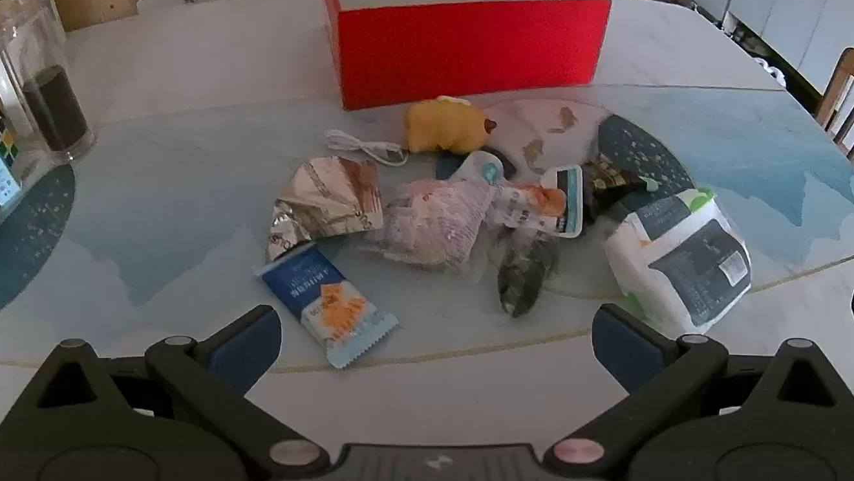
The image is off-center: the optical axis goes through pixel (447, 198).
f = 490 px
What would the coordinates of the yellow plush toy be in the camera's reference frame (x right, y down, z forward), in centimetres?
[0.6, -5.8, 39.7]
